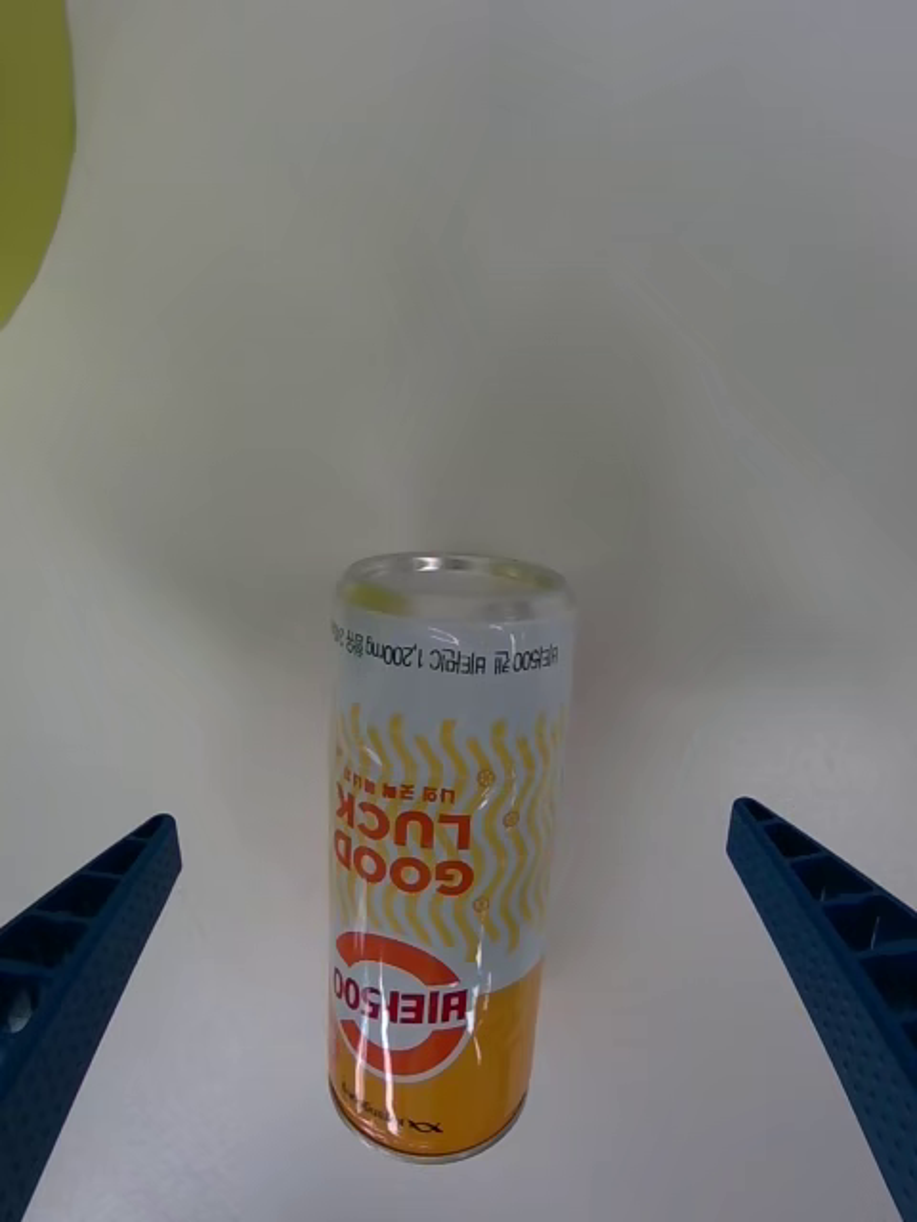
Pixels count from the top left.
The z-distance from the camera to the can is 152 mm.
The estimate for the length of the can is 140 mm.
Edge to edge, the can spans 47 mm.
